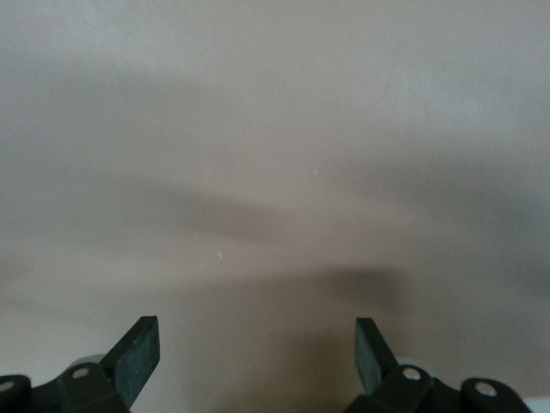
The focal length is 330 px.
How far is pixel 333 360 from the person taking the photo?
326 millimetres

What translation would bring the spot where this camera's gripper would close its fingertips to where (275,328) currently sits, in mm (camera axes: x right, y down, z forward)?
(8, 50, 152)

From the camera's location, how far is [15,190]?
0.280m

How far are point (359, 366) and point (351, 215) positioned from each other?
0.151 metres

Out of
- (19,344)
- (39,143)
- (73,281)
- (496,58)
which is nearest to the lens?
(496,58)

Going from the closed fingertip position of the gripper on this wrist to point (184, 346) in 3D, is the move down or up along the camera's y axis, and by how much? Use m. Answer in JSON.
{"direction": "down", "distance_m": 0.071}

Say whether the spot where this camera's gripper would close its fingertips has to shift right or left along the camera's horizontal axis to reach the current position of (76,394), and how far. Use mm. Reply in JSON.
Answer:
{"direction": "left", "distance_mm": 47}

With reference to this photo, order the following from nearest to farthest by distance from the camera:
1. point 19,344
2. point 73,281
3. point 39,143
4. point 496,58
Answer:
point 496,58
point 39,143
point 73,281
point 19,344

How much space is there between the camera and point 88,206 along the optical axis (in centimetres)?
28.2

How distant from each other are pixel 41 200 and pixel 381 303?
31.2 centimetres

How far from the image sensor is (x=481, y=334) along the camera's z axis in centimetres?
31.1

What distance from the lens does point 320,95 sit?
0.816 feet

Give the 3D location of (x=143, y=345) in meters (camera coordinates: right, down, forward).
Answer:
(-0.054, 0.054, 0.133)

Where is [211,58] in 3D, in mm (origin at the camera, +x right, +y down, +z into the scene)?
(-48, -111, 243)

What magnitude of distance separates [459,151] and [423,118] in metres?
0.040

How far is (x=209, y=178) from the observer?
0.891 ft

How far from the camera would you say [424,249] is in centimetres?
28.6

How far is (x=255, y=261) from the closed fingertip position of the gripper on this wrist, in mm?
131

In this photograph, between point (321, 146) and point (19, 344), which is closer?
point (321, 146)

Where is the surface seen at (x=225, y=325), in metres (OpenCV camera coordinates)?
(-0.050, 0.110, 0.317)

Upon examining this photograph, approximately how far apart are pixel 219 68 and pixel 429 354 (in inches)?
12.53

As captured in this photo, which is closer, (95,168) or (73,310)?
(95,168)

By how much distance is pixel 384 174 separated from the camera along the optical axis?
0.266 meters

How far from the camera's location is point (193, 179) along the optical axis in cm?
27.2

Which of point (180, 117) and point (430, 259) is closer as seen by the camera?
point (180, 117)

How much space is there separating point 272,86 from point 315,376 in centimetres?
27.6

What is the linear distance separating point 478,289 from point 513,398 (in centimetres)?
23.3
